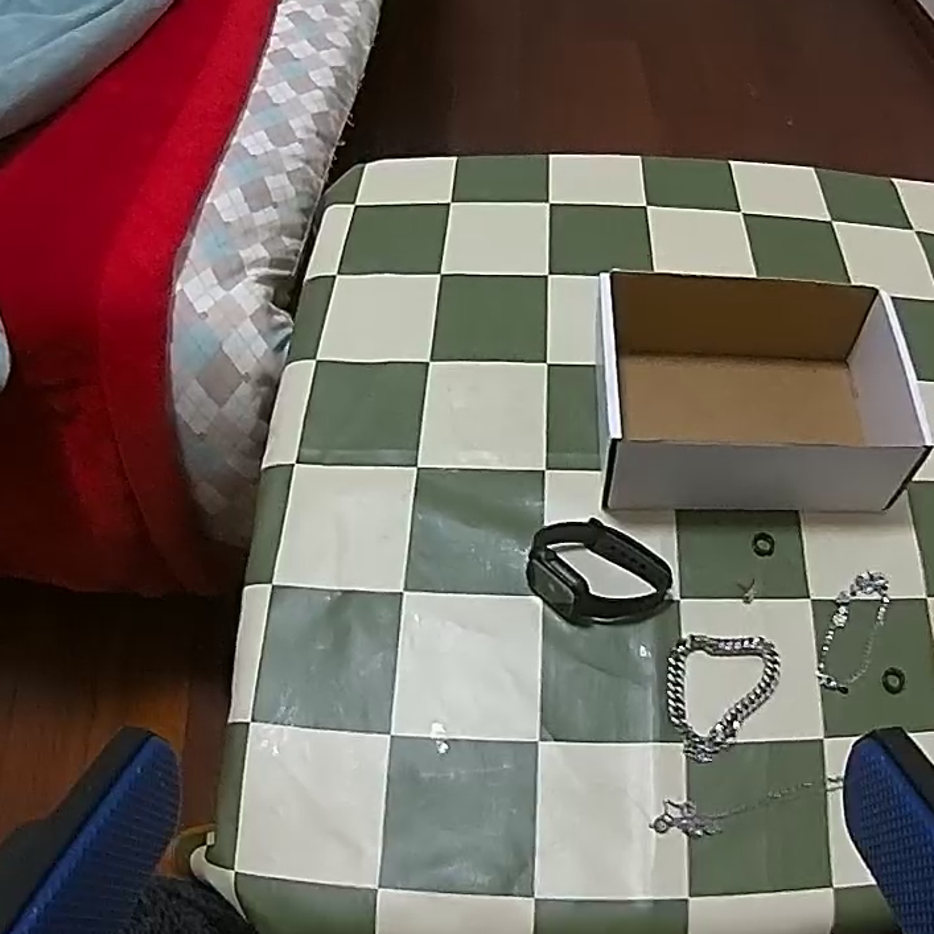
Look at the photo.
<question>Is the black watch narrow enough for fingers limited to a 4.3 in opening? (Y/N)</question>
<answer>Y</answer>
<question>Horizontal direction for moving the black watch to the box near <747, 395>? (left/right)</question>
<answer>right</answer>
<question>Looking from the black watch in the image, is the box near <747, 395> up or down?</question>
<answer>up</answer>
